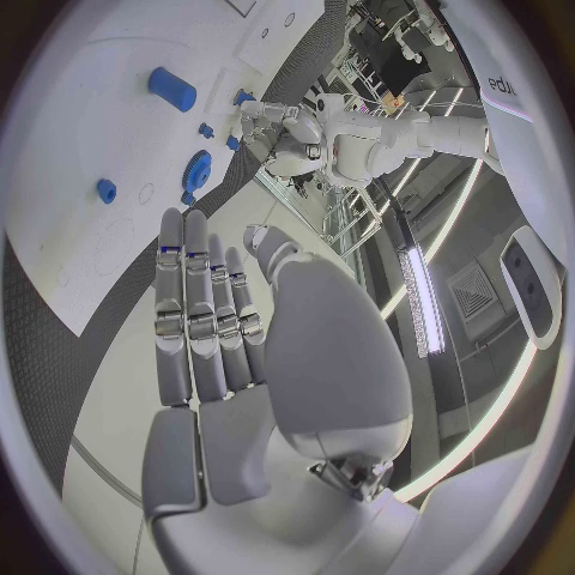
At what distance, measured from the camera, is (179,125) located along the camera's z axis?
12.3cm

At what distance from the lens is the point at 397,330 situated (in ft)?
6.634

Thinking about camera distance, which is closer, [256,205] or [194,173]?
[194,173]

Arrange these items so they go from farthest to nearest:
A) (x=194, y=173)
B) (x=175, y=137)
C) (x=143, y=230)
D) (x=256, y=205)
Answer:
1. (x=256, y=205)
2. (x=194, y=173)
3. (x=143, y=230)
4. (x=175, y=137)

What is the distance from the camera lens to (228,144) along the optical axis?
0.258 metres

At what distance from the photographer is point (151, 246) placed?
0.734 ft

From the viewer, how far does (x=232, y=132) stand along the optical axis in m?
0.249

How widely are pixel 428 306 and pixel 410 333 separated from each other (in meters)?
1.903

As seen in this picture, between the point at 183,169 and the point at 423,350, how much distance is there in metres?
0.806

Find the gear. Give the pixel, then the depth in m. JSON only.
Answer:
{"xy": [197, 169], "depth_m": 0.206}

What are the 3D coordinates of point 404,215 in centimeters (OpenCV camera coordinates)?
(56.4, -27.3, 59.9)

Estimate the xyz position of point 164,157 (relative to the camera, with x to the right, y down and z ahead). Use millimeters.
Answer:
(-139, -122, 135)

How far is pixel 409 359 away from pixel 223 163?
2628 millimetres

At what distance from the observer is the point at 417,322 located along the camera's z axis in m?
0.510

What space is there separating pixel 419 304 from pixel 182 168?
0.799 metres

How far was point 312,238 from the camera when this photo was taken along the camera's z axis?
151.2cm

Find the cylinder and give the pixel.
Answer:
(171,88)

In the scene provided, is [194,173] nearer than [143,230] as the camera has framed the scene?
No

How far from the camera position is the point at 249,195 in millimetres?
1348
